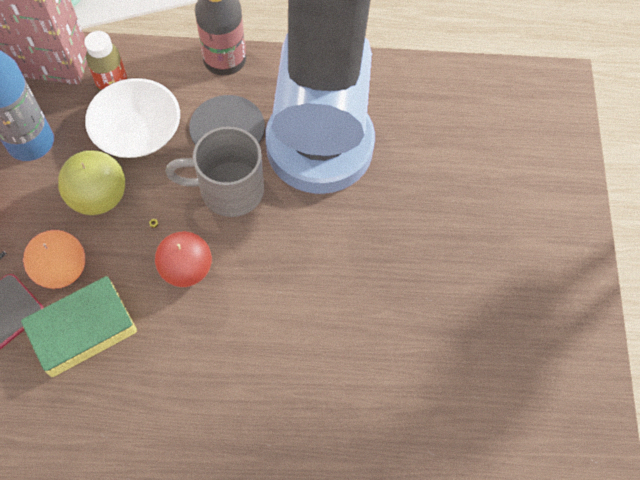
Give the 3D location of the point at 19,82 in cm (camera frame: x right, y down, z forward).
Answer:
(-33.9, -17.8, 86.6)

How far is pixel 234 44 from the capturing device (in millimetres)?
987

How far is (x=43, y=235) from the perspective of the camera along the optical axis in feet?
2.843

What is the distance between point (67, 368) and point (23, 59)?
411mm

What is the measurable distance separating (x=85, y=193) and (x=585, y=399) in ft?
2.018

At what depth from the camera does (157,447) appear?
2.710 feet

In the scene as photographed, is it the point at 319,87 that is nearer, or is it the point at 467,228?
the point at 319,87

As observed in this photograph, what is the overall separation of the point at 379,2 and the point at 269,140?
1458 mm

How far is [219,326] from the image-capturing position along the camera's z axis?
88.5 cm

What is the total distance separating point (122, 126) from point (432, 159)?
15.86 inches

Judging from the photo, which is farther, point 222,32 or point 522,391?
point 222,32

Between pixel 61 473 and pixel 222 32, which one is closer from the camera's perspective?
pixel 61 473

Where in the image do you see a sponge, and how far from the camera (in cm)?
(78, 326), 85.1 cm

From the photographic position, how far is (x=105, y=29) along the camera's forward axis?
2.200m

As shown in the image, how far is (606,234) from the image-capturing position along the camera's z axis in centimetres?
94.9

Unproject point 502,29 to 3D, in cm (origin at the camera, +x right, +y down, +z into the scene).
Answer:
(53.3, -61.4, 223.8)

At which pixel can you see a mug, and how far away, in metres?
[225, 165], 0.972 metres

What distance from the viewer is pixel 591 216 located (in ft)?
3.145

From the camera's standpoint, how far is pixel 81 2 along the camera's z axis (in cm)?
222.6
